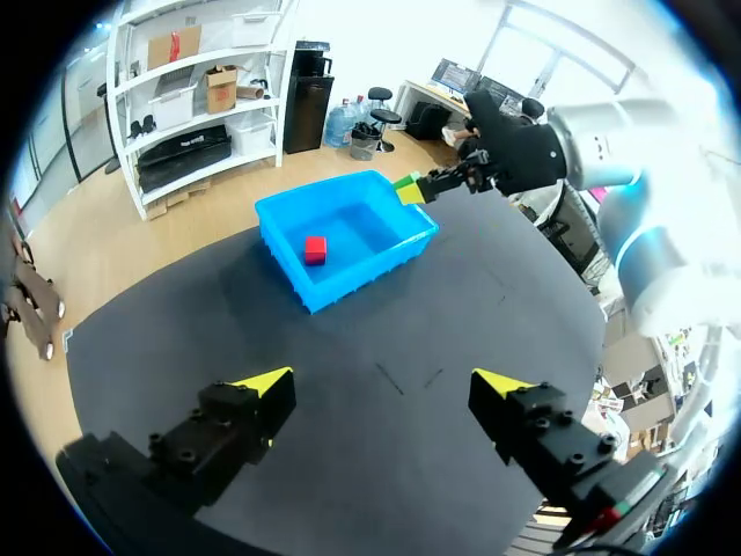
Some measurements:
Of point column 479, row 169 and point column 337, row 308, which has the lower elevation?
point column 337, row 308

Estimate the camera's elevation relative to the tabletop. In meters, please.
0.290

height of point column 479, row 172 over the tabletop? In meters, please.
0.214

